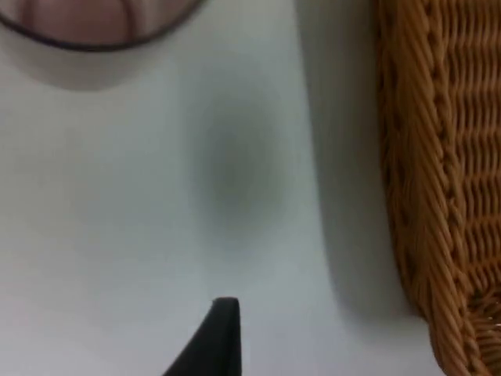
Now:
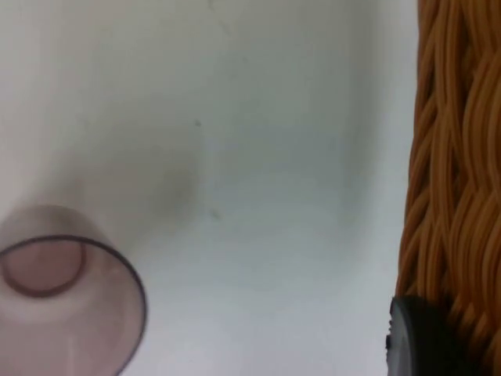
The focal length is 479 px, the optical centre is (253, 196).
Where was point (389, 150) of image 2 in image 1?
out of view
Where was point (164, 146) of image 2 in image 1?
out of view
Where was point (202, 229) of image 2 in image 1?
out of view
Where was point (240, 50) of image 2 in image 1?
out of view
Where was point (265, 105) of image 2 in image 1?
out of view
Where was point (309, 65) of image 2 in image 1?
out of view
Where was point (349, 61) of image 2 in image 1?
out of view
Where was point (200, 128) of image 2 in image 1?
out of view
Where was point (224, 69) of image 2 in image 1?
out of view
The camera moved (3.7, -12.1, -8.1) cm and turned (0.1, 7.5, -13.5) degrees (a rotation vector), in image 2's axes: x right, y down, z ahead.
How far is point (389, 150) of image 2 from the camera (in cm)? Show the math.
In image 1: out of view, so can't triangulate
Depth ≈ 35.7 cm
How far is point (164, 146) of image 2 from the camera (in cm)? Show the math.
In image 1: out of view, so can't triangulate
Depth ≈ 28.7 cm
